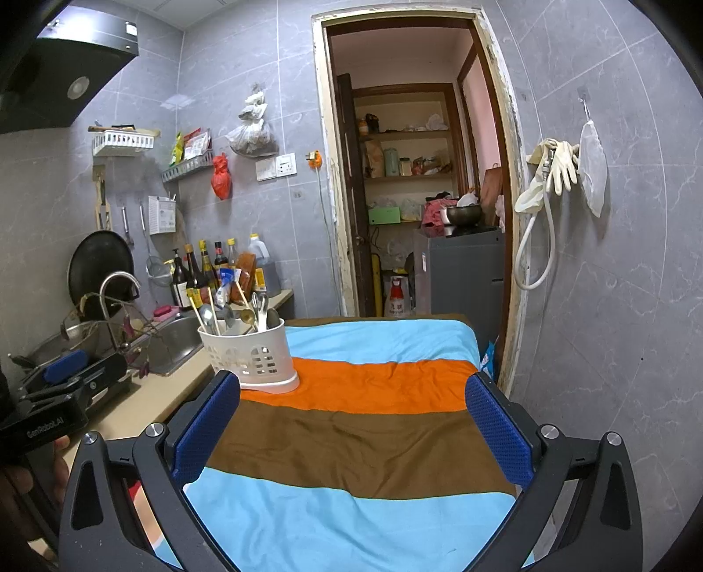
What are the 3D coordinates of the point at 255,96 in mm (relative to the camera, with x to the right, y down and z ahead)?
(-371, -780, 809)

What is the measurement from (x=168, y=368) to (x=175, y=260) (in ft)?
1.909

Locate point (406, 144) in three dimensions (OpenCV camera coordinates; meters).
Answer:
(0.497, -1.284, 2.038)

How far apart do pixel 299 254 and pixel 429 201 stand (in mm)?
1415

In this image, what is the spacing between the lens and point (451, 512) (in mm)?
205

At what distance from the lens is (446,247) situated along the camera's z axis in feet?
4.230

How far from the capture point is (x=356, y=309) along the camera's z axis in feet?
3.744

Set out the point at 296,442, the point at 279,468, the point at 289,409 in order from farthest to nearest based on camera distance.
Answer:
1. the point at 289,409
2. the point at 296,442
3. the point at 279,468

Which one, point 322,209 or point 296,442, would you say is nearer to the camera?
point 296,442

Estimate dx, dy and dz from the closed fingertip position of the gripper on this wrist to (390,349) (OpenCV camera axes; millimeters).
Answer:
(89, 83, 444)

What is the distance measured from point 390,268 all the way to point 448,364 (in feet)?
5.707

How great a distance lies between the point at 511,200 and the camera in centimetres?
89.9

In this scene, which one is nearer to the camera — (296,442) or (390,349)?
(296,442)

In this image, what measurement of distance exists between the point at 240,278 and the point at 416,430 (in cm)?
86.3

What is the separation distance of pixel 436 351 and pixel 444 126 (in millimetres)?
2081

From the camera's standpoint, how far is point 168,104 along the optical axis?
852 mm

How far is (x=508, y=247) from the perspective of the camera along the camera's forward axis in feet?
3.259

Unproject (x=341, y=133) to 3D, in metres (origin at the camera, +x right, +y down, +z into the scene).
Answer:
(-0.032, -0.654, 0.966)

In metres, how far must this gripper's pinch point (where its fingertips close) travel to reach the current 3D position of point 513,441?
0.083

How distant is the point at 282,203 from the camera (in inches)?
39.50

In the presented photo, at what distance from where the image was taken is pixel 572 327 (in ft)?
2.281

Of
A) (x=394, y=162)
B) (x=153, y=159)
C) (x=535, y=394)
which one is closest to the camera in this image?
(x=153, y=159)

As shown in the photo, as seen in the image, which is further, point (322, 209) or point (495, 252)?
point (495, 252)

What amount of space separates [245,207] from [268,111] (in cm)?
41.8

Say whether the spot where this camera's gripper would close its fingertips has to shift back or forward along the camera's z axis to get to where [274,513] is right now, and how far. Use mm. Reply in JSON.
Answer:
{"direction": "forward", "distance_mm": 95}

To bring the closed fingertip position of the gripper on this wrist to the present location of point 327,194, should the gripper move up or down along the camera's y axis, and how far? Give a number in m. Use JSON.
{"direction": "up", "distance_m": 0.410}

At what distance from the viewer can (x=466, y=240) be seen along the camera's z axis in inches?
49.97
